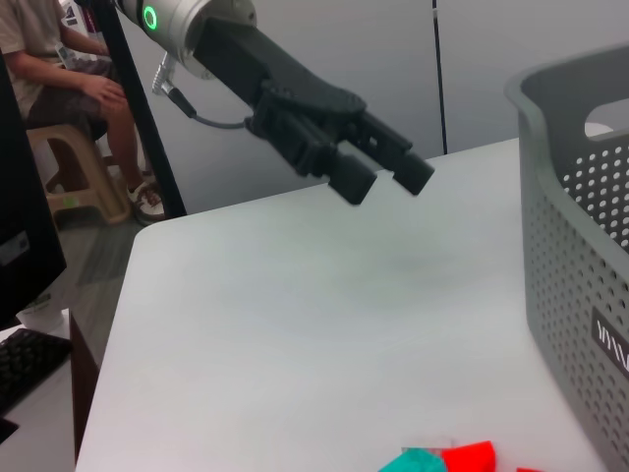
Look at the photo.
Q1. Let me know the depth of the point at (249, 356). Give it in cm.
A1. That's 50.5 centimeters.

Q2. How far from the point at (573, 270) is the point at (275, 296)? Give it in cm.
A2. Roughly 29.7 centimeters.

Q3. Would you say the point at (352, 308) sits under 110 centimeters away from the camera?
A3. Yes

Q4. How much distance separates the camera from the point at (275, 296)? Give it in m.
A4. Depth: 0.567 meters.

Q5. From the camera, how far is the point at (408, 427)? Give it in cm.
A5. It's 41.4 centimeters away.

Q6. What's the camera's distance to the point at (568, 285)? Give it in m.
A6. The camera is 0.349 meters from the point at (568, 285).

